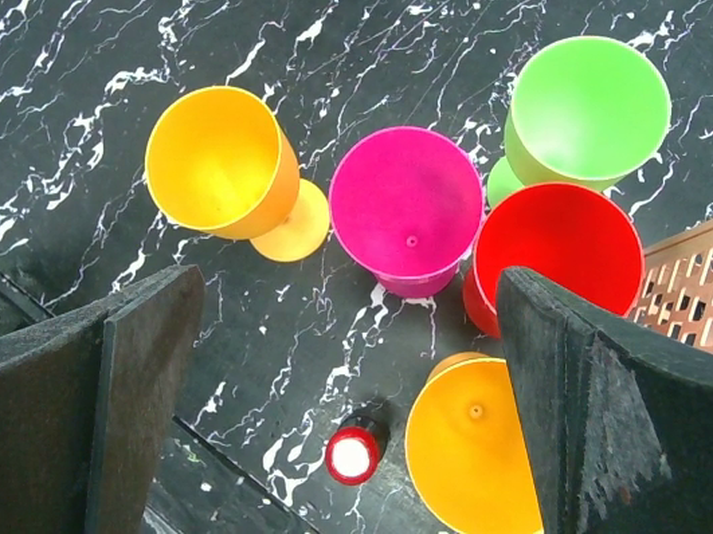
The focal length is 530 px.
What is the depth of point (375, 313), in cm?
43.0
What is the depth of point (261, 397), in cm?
42.5
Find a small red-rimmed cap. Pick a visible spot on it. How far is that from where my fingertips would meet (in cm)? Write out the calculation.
Where the fingertips would meet: pixel (344, 276), depth: about 14.9 cm
Small red-rimmed cap: pixel (349, 440), depth: about 33.9 cm
Forward = object depth - fingertip depth = 33.9 - 14.9 = 19.0 cm
Right of the fingertips: about -0.7 cm
Down from the fingertips: about 12.7 cm
Distance = sqrt(forward^2 + right^2 + down^2) = sqrt(19.0^2 + (-0.7)^2 + 12.7^2) = 22.9 cm
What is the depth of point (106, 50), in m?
0.516
